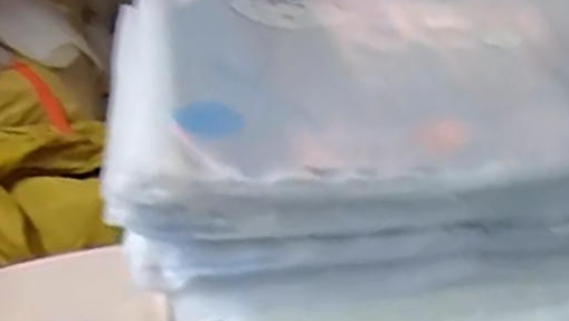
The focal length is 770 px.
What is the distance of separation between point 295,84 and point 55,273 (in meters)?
0.702

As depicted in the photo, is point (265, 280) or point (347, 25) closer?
point (265, 280)

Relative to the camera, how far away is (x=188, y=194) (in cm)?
53.2

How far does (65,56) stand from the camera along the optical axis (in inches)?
67.54

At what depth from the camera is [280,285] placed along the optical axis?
0.565m

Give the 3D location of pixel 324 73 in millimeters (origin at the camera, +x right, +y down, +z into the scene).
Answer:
(36, -78, 692)

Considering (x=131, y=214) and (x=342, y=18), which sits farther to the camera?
(x=342, y=18)

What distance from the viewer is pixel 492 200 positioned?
56.8 cm

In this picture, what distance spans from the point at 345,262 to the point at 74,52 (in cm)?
131.2

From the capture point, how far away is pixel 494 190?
1.860ft

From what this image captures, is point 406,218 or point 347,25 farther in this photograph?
point 347,25

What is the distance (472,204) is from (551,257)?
7.3 cm

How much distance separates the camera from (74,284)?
3.917 ft

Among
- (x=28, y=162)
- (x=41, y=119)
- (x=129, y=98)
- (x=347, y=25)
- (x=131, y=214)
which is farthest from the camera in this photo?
(x=41, y=119)

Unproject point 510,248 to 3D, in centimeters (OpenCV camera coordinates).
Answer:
(16.5, 6.5, 57.4)

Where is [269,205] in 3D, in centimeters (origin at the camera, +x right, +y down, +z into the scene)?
(-1.1, 3.2, 54.7)

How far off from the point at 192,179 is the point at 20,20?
1333 millimetres

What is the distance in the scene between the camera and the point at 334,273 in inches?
22.28

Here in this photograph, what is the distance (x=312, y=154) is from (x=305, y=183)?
0.097 m

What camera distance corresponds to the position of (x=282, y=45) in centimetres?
72.5

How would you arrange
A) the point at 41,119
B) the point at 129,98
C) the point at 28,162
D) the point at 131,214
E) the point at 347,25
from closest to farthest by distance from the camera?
1. the point at 131,214
2. the point at 129,98
3. the point at 347,25
4. the point at 28,162
5. the point at 41,119

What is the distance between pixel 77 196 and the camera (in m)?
1.531

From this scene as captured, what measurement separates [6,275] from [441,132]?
2.910 feet
